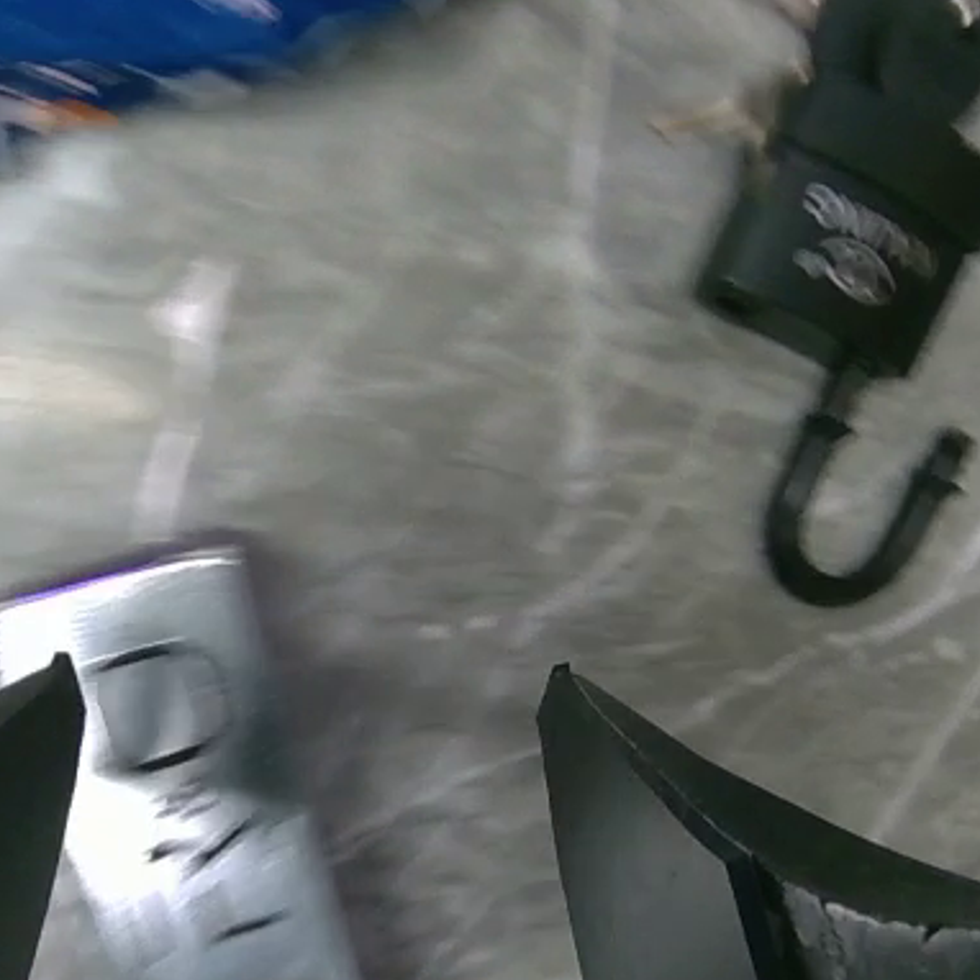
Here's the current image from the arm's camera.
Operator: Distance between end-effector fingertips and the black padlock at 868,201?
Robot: That's about 16.4 centimeters.
